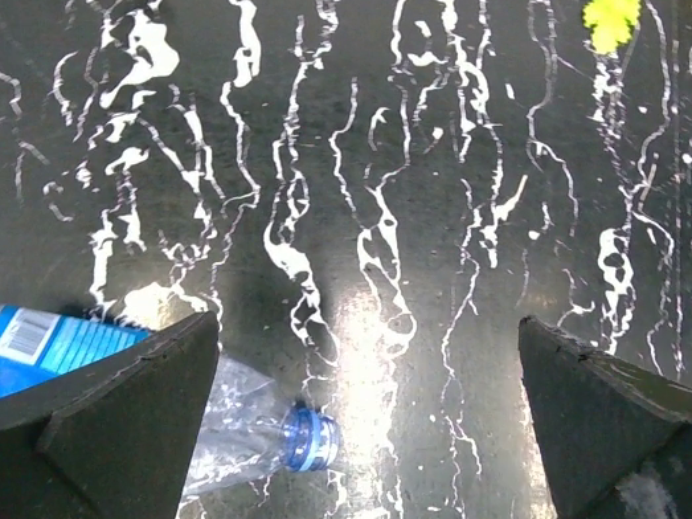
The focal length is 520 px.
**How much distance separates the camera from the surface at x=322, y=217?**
It's 30.6 cm away.

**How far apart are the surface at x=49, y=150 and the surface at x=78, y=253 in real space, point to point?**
Approximately 5.8 cm.

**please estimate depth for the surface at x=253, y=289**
That's 29.7 cm.

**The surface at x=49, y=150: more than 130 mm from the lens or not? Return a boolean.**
true

